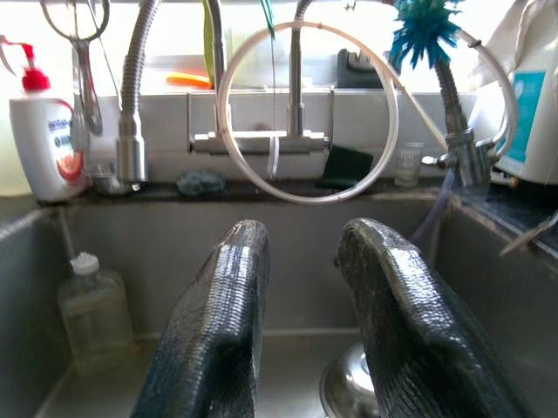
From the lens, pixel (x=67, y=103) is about 46cm away.
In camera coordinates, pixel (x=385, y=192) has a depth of 48cm.
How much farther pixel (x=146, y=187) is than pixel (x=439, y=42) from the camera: 20cm.
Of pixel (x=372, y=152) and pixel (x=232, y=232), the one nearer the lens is pixel (x=232, y=232).
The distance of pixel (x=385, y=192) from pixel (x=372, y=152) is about 6cm.
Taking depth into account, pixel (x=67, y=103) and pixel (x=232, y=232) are 48cm apart.
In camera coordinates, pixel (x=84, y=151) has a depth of 49cm.
